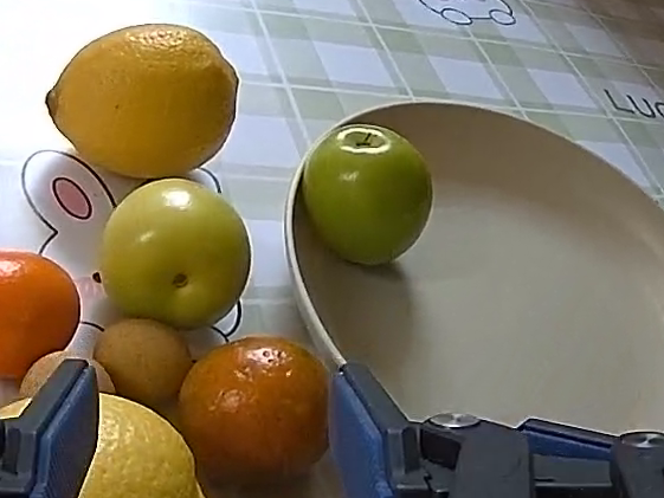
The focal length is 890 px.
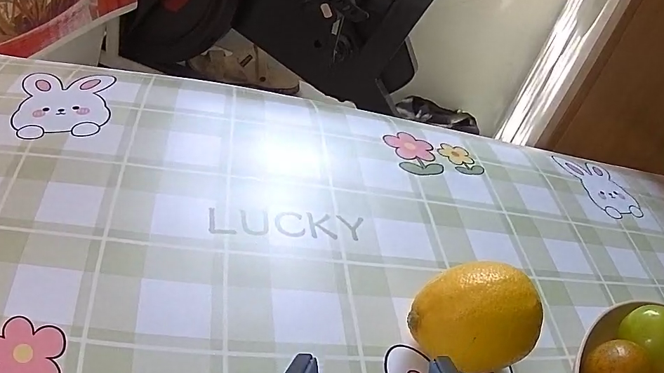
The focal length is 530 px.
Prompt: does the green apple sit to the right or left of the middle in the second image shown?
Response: right

